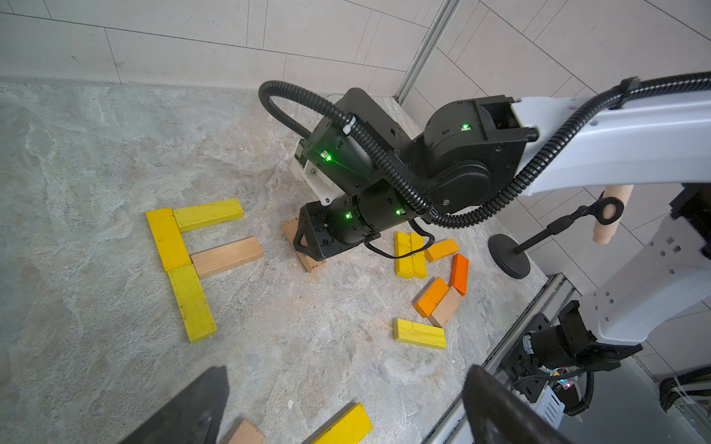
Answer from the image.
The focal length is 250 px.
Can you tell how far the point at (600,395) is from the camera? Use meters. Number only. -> 0.486
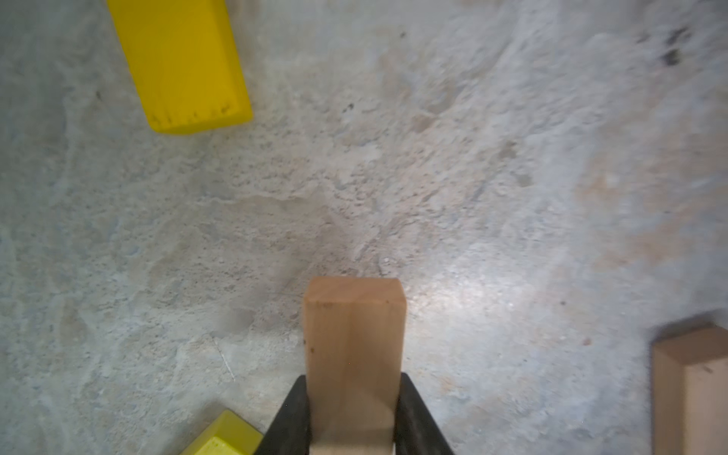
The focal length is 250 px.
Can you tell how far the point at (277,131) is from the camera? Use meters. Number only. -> 0.089
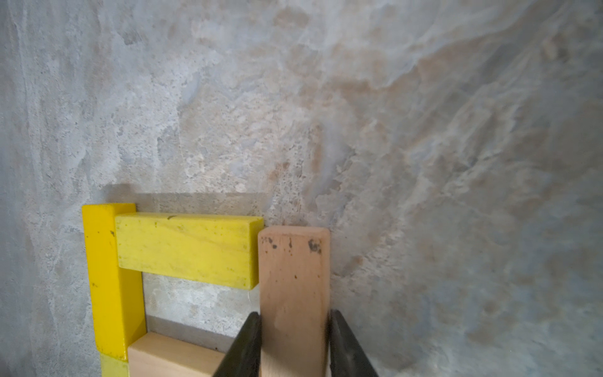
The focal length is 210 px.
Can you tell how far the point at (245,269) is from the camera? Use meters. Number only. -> 0.095
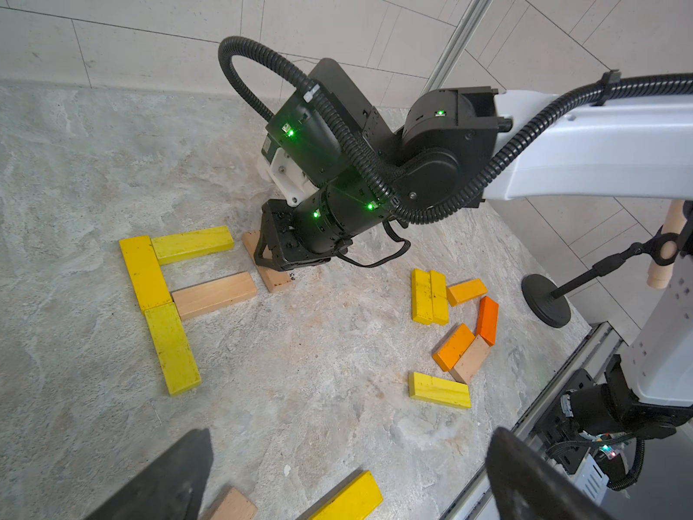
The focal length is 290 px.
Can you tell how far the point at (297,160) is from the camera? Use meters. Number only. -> 0.240
